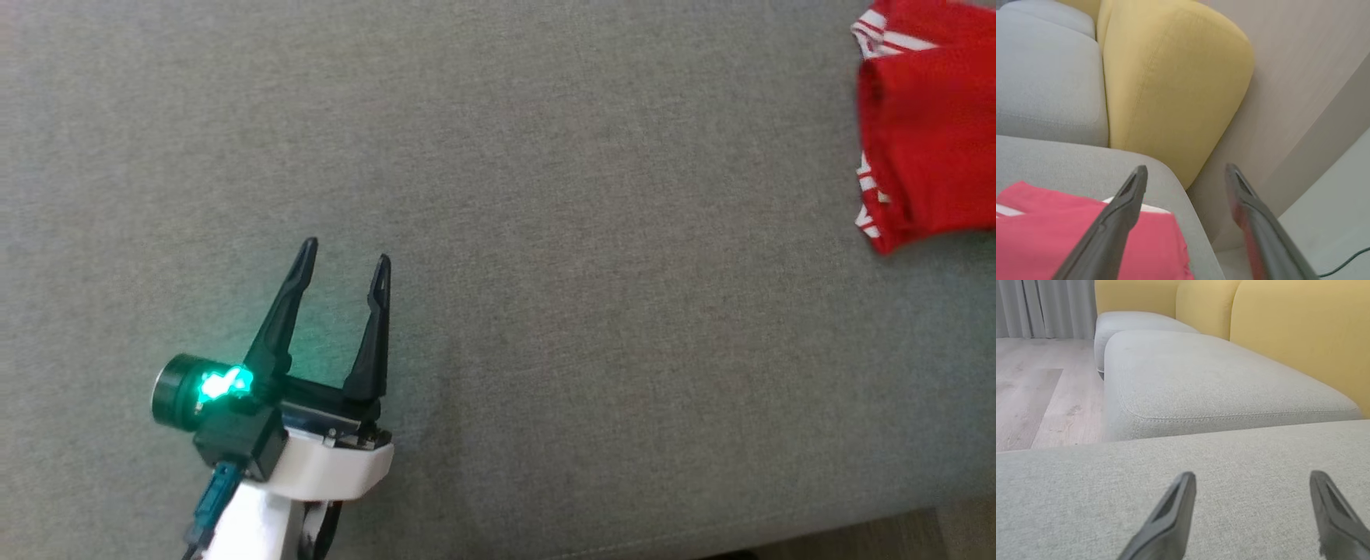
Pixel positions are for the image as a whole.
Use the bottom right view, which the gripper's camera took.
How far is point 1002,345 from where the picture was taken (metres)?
2.886 metres.
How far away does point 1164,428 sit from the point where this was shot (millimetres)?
507 millimetres.
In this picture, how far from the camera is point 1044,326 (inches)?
132.0 inches.
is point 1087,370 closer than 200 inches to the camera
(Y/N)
Y.
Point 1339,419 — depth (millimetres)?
590 millimetres.
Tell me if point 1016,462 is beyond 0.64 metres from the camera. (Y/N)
N.
